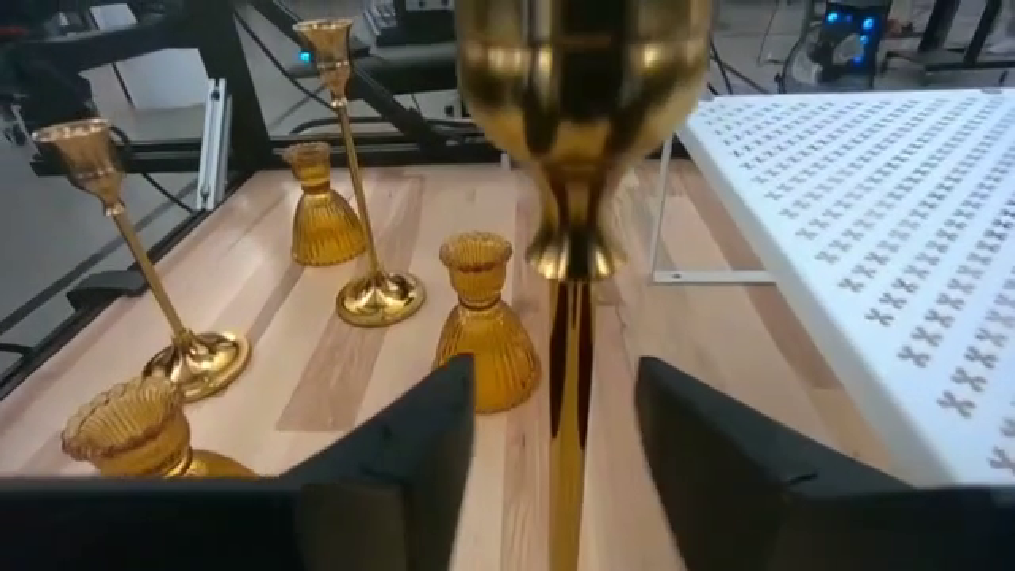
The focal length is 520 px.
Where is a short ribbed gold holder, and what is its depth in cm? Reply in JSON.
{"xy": [329, 243], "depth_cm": 43.6}
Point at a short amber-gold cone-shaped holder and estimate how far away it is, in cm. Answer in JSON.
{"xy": [484, 332], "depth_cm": 29.0}
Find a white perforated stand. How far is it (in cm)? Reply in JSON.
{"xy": [861, 180], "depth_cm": 21.7}
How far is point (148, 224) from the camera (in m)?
0.513
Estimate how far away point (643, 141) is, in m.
0.074
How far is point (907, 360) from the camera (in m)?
0.128
